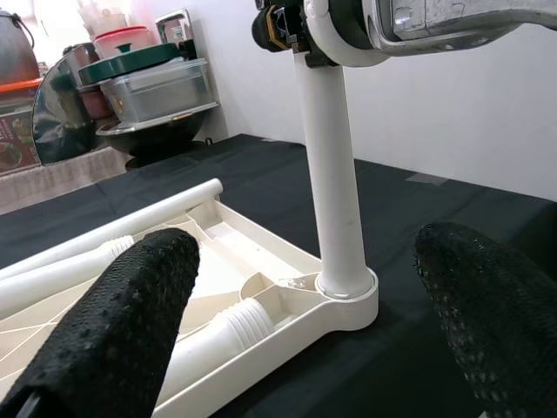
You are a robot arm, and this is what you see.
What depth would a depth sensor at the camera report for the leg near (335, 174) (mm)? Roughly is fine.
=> 260 millimetres
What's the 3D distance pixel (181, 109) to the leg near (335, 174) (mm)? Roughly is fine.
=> 804 millimetres
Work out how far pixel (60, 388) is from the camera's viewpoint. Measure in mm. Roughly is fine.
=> 53 millimetres
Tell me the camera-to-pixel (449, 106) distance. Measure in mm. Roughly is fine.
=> 470 millimetres
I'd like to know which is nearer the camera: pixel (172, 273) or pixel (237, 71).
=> pixel (172, 273)
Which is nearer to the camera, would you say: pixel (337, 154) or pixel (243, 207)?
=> pixel (337, 154)
